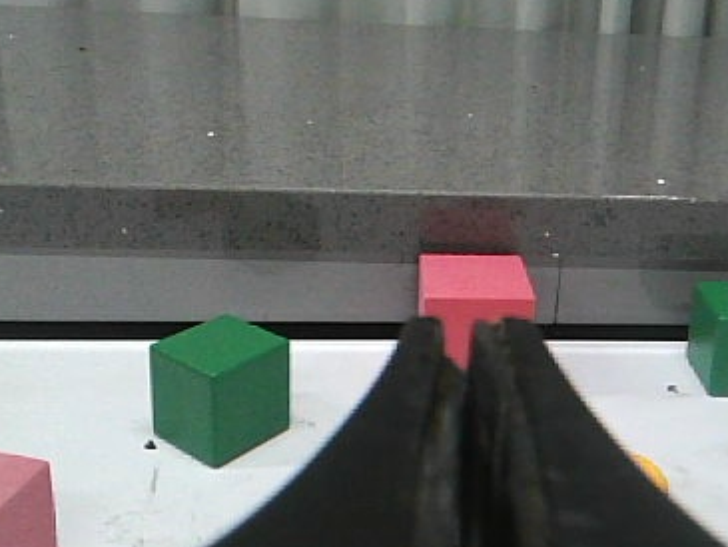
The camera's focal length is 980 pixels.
Prompt: I need the width of the green cube at x=220, y=374. (Unit: centimetres)
Response: 6.4 centimeters

